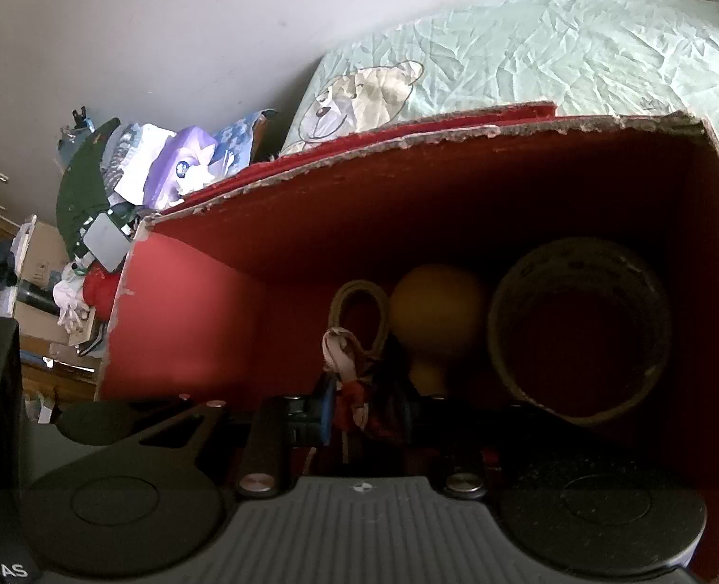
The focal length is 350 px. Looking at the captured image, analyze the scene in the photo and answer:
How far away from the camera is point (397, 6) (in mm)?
321

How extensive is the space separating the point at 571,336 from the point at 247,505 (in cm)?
16.7

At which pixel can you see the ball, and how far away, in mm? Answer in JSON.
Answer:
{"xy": [435, 318], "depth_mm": 164}

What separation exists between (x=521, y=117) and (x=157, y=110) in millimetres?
678

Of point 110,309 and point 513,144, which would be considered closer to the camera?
point 513,144

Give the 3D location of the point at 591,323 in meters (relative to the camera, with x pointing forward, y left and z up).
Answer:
(0.149, -0.118, -0.016)

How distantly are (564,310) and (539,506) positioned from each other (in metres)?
0.140

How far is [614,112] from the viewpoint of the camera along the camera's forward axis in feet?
0.596

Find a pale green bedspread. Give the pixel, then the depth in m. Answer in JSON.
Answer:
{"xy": [553, 59], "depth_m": 0.222}

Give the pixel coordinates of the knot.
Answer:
[346, 361]

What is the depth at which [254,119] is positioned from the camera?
17.21 inches

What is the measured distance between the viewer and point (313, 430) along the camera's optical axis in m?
0.091

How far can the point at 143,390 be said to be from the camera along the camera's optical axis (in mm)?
202

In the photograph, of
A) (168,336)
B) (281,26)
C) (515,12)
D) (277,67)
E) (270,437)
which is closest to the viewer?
(270,437)

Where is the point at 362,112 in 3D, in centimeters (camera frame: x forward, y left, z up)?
(31.5, -0.3, 17.7)

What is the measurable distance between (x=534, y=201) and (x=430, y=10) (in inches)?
14.50

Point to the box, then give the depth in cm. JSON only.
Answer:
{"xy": [185, 309], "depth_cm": 23.4}

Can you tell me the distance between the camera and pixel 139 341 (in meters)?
0.199

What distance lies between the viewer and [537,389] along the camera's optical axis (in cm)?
15.9

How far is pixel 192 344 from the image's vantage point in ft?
0.794

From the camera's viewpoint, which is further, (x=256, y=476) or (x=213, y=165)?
(x=213, y=165)
